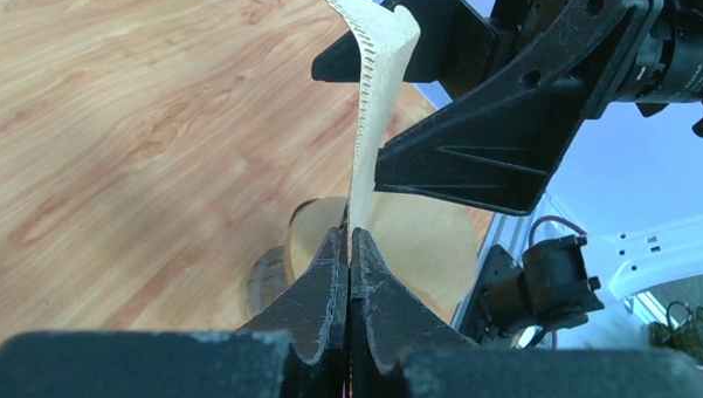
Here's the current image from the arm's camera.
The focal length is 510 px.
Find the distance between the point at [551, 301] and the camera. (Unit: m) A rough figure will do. 0.53 metres
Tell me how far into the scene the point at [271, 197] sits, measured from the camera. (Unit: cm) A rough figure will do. 52 centimetres
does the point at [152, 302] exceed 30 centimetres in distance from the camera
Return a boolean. true
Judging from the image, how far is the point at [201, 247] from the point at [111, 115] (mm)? 146 millimetres
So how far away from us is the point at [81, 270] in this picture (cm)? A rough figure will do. 39 centimetres
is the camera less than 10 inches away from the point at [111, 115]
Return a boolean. false
